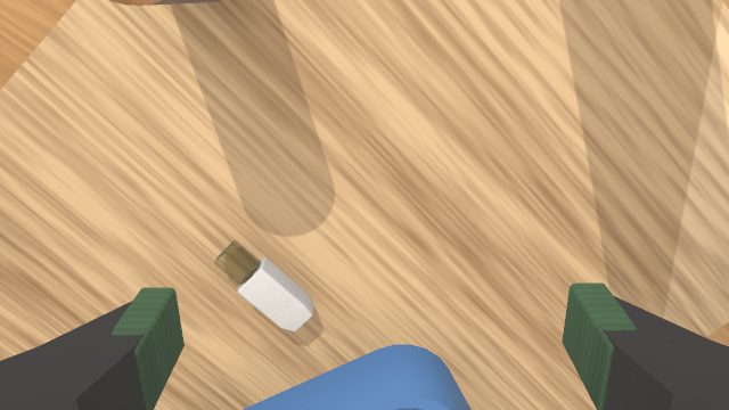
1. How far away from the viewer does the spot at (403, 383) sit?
About 24.4 cm
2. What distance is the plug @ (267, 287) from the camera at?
About 24.5 cm
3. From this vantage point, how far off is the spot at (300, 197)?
About 24.6 cm
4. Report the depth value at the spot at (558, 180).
About 24.5 cm
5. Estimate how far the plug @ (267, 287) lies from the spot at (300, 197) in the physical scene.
About 4.0 cm
